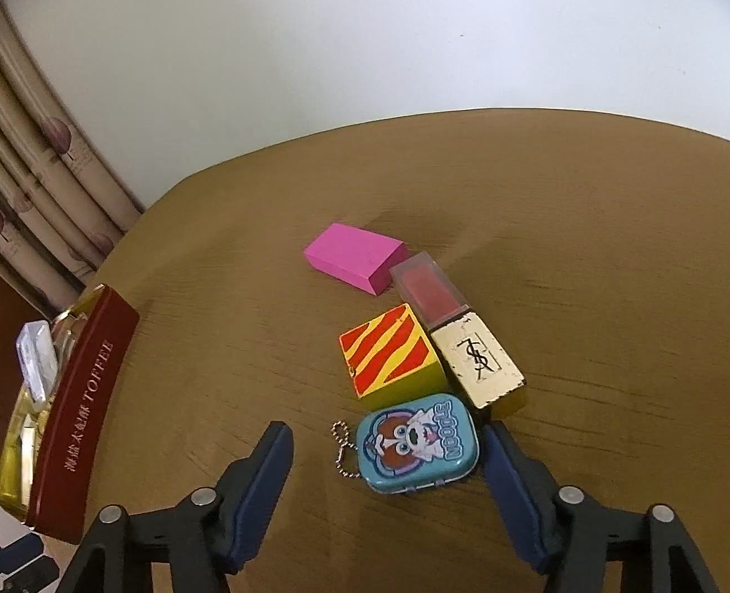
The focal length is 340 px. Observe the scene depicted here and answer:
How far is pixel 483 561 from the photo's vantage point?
86 mm

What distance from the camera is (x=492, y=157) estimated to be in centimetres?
24.4

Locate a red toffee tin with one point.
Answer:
(80,412)

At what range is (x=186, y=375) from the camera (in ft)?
0.68

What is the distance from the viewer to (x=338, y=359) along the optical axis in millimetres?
168

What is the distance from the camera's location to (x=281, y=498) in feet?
0.42

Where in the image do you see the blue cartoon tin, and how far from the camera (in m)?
(418, 445), 0.099 m

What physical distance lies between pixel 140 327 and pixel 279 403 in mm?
214

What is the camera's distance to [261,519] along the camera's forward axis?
0.07 m

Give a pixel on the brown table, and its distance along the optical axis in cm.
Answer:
(638, 306), 12.2 cm

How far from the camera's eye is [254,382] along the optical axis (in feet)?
0.59

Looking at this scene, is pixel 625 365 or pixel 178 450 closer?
pixel 625 365

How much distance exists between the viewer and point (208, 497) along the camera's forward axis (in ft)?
0.22

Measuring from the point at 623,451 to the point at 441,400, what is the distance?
2.92 inches

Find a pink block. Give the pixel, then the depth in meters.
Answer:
(356, 258), 0.190 meters

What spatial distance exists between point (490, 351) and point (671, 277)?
11.5 cm

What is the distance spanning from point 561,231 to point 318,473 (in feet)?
0.58

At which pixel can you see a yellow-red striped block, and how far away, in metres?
(390, 350), 0.121 metres

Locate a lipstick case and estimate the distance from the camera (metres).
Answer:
[457,331], 0.125 metres

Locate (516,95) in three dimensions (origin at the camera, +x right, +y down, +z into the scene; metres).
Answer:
(0.156, -0.223, 0.299)

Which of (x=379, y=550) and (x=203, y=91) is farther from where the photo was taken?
(x=203, y=91)

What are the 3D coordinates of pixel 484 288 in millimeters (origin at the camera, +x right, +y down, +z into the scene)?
(59, -5, 163)

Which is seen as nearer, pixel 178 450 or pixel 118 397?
pixel 178 450
